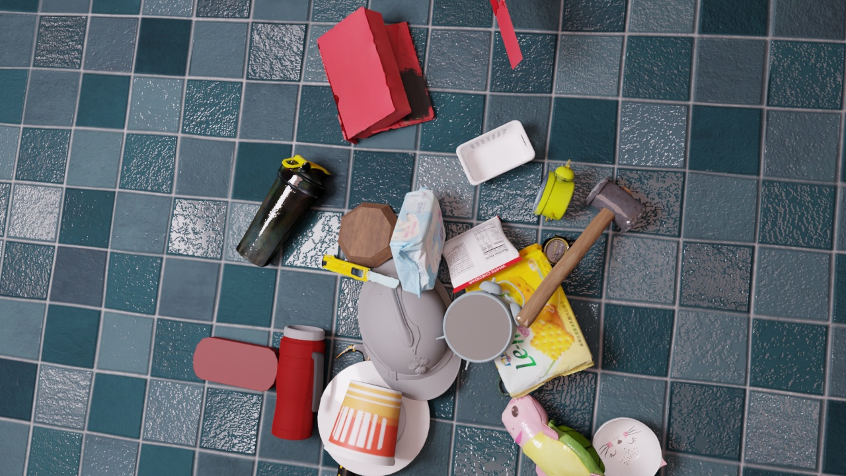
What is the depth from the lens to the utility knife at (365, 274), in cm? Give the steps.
Opposite edges: (322, 260), (398, 285)
Real size across the line of sight: about 14.7 cm
Apparent size = sqrt((398 - 322)^2 + (285 - 260)^2) = 80 px
Focal length: about 610 px
Depth = focal length * real size / apparent size = 610 * 14.7 / 80 = 112.1 cm
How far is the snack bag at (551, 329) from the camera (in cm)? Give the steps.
Opposite edges: (520, 249), (574, 373)
Real size across the line of sight: about 23.9 cm
Apparent size = sqrt((574 - 520)^2 + (373 - 249)^2) = 135 px
Depth = focal length * real size / apparent size = 610 * 23.9 / 135 = 108.0 cm
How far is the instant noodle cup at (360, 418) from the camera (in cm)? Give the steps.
Opposite edges: (374, 384), (355, 459)
Real size across the line of sight: about 13.4 cm
Apparent size = sqrt((374 - 355)^2 + (459 - 384)^2) = 77 px
Depth = focal length * real size / apparent size = 610 * 13.4 / 77 = 106.2 cm
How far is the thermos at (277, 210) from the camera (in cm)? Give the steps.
Opposite edges: (311, 161), (256, 264)
Real size across the line of sight: about 22.4 cm
Apparent size = sqrt((311 - 256)^2 + (264 - 161)^2) = 117 px
Depth = focal length * real size / apparent size = 610 * 22.4 / 117 = 116.8 cm
